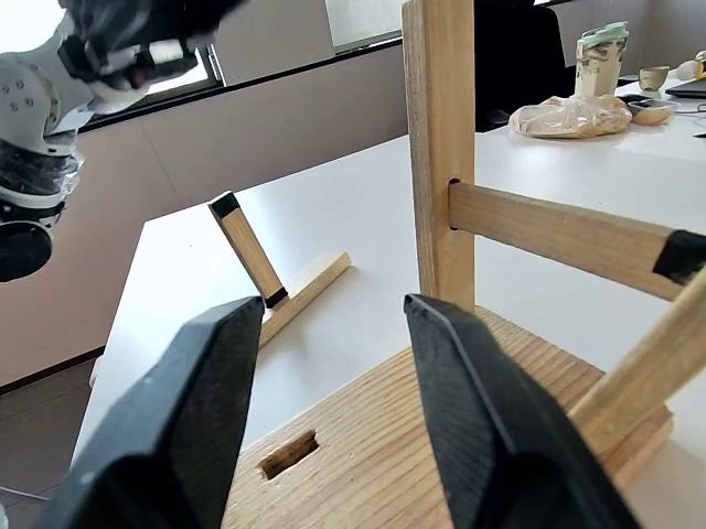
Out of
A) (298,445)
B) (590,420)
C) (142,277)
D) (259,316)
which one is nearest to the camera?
(259,316)

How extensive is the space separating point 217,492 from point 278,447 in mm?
149

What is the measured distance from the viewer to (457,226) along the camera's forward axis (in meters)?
0.20

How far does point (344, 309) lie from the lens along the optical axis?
13.12 inches

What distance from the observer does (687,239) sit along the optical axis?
113 mm

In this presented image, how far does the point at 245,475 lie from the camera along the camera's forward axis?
19.6cm

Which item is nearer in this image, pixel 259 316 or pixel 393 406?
pixel 259 316

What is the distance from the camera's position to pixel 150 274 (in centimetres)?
50.8

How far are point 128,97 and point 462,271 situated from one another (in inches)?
10.07

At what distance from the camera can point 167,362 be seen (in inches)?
2.60

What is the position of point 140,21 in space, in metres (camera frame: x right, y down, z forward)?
(-0.116, -0.147, 0.185)

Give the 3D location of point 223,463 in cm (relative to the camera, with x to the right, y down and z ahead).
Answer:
(-2.6, 3.8, 7.1)

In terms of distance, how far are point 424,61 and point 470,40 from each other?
0.03 m

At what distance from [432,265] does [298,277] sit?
0.20m

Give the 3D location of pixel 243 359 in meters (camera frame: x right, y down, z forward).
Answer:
(-0.027, 0.019, 0.085)

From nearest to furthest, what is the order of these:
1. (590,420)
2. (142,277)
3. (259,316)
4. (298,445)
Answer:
(259,316), (590,420), (298,445), (142,277)

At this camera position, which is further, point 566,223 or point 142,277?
point 142,277

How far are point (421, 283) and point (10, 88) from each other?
12.43 inches

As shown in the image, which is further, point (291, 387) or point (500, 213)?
point (291, 387)

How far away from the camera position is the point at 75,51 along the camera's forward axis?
0.679 ft

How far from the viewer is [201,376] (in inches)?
2.51

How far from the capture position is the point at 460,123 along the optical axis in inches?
7.17

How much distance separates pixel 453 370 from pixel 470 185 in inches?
5.67
